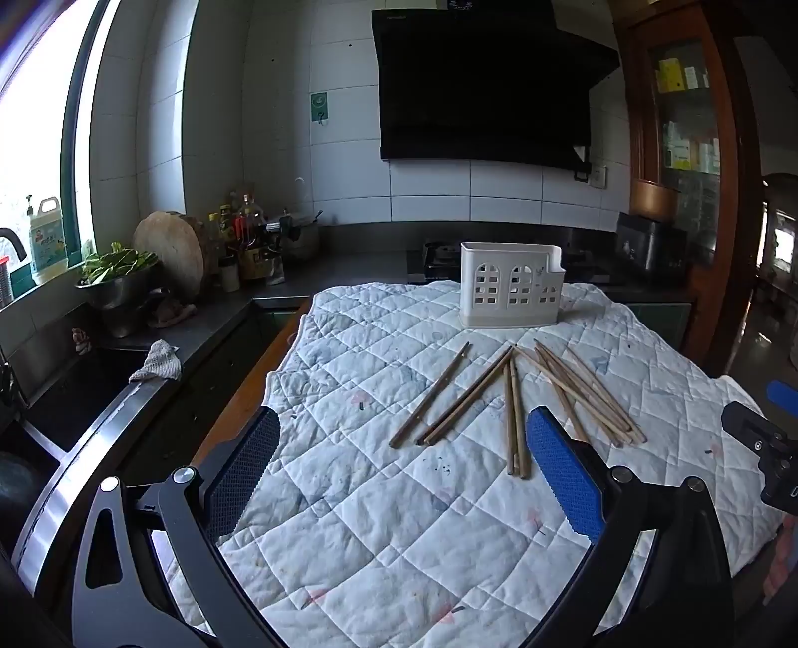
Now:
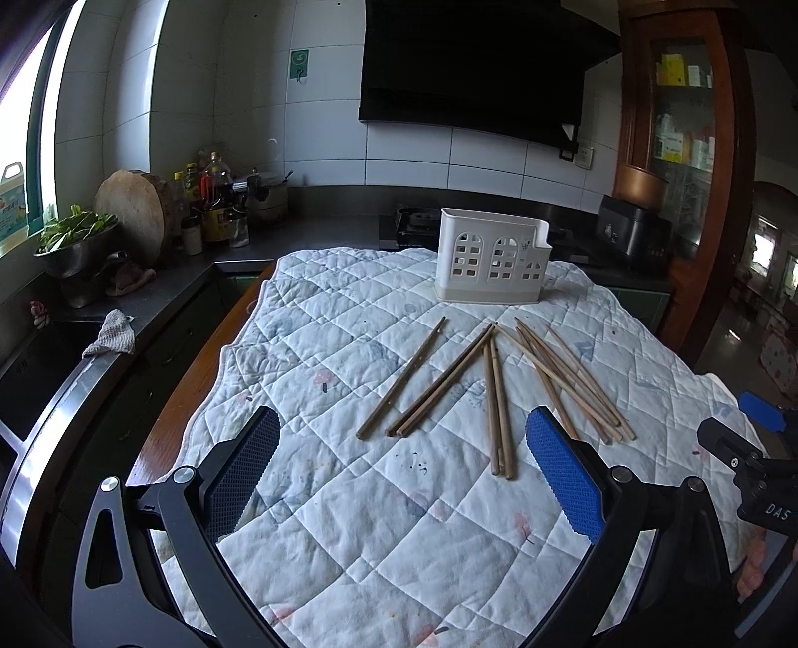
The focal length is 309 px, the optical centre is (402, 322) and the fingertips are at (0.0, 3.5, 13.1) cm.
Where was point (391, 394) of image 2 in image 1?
[420, 410]
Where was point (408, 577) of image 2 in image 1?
[431, 562]
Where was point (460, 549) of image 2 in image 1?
[477, 537]
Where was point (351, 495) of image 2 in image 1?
[383, 493]
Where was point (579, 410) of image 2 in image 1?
[592, 419]
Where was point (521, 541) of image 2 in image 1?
[534, 532]
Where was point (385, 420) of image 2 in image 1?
[414, 431]
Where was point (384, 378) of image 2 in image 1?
[414, 396]
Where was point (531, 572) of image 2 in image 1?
[542, 560]
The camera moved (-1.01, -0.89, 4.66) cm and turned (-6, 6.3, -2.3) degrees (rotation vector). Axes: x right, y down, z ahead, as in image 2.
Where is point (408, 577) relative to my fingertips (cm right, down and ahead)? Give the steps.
In image 1: (431, 562)
Lens distortion: too large to triangulate
Depth by eye ≈ 15.5 cm
Right of the camera ≈ 0.4 cm
Down from the camera ≈ 17.3 cm
From the fingertips = (right, down, depth) - fingertips = (0.4, 17.3, 15.5) - (0.0, 3.5, 13.1) = (0.4, 13.8, 2.4) cm
Would closing now pinch that exact spot? no
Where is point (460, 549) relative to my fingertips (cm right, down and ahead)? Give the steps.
In image 1: (477, 537)
Lens distortion: large, but it has little effect on this depth
With the camera's turn undone = (477, 537) rotated by (6, -6.3, 2.3) degrees = (431, 491)
Parallax in y = 491 - 549 = -58 px
Pixels from centre = 491 - 322 = 169 px
Depth = (focal length × move down - pixels from centre × move ahead) / parallax = (309 × (-0.89) - 169 × 4.66) / (-58) = (-275.01 - 787.54) / (-58) = -1062.55 / (-58) = 18.3 cm
Right of the camera ≈ 4.3 cm
Down from the camera ≈ 17.1 cm
From the fingertips = (right, down, depth) - fingertips = (4.3, 17.1, 18.3) - (0.0, 3.5, 13.1) = (4.3, 13.6, 5.2) cm
Would closing now pinch that exact spot? no
